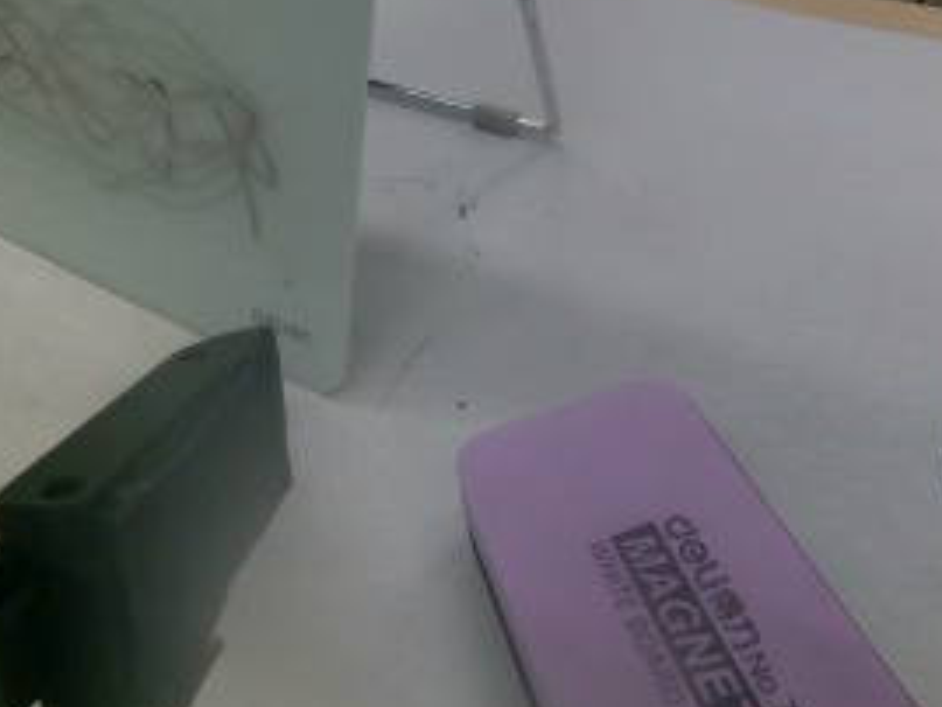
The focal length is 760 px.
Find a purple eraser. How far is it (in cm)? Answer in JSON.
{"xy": [681, 628], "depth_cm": 12.1}
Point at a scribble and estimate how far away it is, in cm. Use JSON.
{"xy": [78, 64], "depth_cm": 21.1}
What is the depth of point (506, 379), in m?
0.201
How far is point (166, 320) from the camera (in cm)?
22.2
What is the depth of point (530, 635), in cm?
12.2
